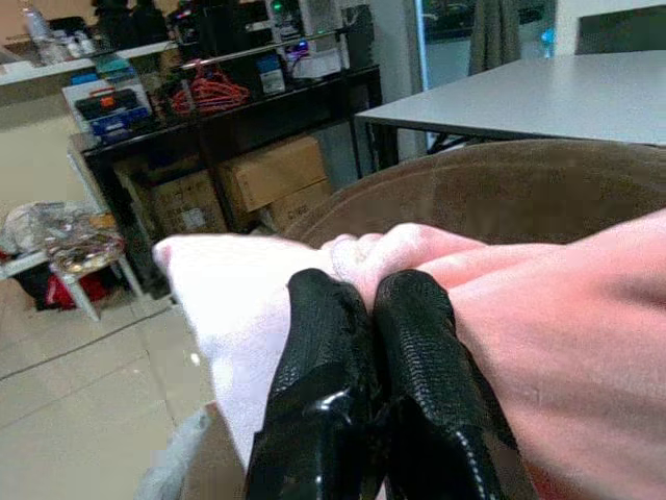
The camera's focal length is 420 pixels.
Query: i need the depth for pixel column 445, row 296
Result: 0.080 m
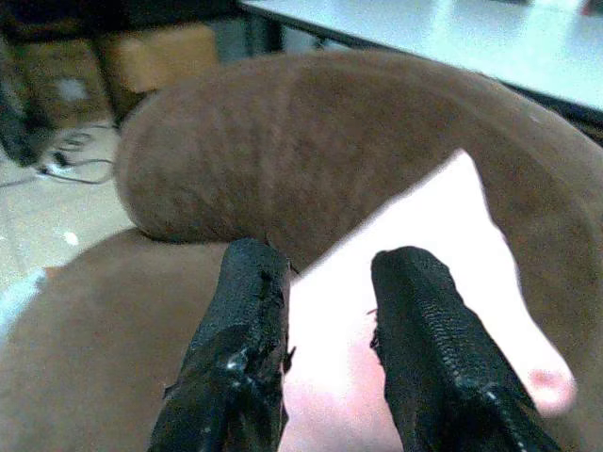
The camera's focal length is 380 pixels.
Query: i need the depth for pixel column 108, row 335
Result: 0.540 m
